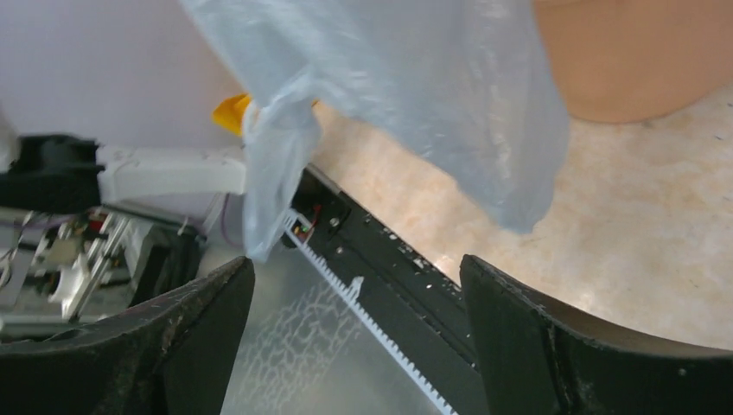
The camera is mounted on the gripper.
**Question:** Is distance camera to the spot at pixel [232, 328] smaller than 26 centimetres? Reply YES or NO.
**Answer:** YES

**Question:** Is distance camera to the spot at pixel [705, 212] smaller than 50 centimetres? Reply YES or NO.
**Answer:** YES

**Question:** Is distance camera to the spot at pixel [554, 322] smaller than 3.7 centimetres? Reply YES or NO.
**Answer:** NO

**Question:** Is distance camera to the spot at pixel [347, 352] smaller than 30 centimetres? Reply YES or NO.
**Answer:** NO

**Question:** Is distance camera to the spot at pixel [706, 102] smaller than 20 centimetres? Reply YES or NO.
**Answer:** NO

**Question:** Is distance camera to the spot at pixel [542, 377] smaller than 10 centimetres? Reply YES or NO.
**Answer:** YES

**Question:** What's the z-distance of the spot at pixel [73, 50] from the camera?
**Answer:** Maybe 61.8 centimetres.

